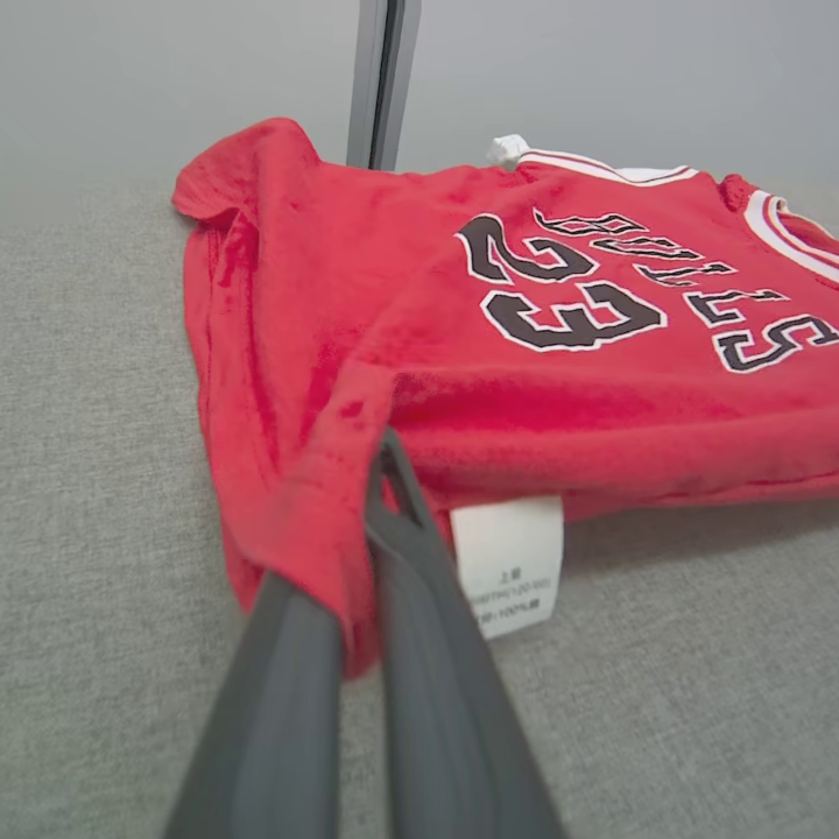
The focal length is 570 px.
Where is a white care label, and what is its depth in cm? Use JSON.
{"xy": [507, 534], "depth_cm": 12.3}
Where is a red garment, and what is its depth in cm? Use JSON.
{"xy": [621, 345], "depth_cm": 23.3}
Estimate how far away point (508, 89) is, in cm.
67.0
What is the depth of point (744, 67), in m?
0.730
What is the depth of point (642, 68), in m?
0.695
